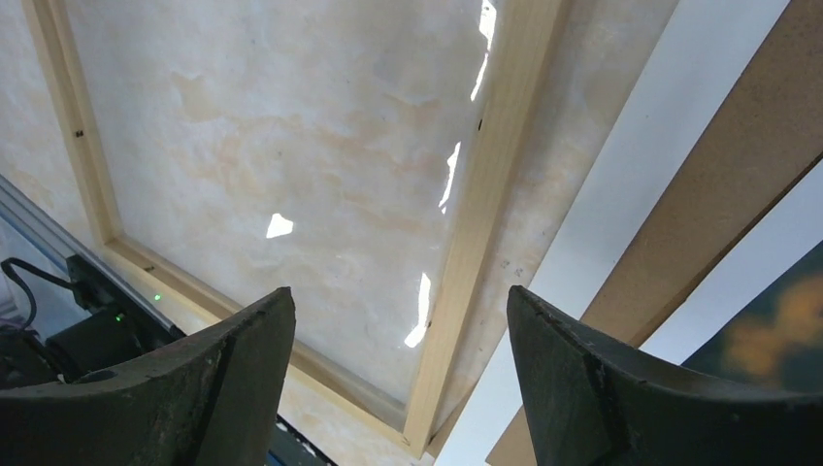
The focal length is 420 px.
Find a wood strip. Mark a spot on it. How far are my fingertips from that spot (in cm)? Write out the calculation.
Where the fingertips would meet: at (400, 294), depth: about 14.9 cm
Wood strip: at (101, 193), depth: about 35.5 cm
Ahead = object depth - fingertip depth = 35.5 - 14.9 = 20.6 cm
Right of the fingertips: about -26.2 cm
Down from the fingertips: about -5.7 cm
Total distance = sqrt(ahead^2 + right^2 + down^2) = sqrt(20.6^2 + (-26.2)^2 + (-5.7)^2) = 33.8 cm
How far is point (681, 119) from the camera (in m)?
0.134
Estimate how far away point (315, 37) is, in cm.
18.9
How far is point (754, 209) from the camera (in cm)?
13.4
